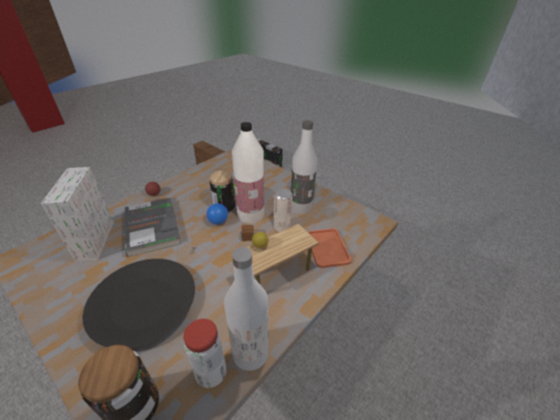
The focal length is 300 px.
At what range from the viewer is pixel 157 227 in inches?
35.98

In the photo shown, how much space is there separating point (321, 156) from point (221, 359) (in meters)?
2.482

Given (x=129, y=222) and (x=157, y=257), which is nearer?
(x=157, y=257)

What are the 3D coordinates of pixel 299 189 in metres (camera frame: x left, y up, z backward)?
(-0.062, 0.064, -0.952)

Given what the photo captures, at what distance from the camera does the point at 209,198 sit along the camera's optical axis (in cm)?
106.9

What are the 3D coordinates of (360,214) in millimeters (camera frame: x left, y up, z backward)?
(-266, -16, -1013)

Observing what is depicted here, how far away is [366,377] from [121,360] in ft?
3.789

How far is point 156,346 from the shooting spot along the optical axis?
65.1cm

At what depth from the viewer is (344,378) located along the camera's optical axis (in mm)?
1316

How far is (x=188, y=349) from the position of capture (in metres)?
0.507

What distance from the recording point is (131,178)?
98.48 inches

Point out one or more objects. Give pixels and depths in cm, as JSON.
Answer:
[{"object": "can", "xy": [283, 209], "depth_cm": 87.5}, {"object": "ball", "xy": [260, 240], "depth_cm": 72.0}, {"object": "book", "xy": [150, 227], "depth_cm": 91.3}, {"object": "jar", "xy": [118, 385], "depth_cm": 45.3}]

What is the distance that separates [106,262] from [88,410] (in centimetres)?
37.8

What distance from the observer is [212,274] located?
80.6 cm

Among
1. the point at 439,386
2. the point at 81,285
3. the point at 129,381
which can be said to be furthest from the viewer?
the point at 439,386

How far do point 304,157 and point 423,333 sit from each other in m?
1.152

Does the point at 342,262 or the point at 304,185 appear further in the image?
the point at 304,185

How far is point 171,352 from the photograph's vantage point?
642 mm
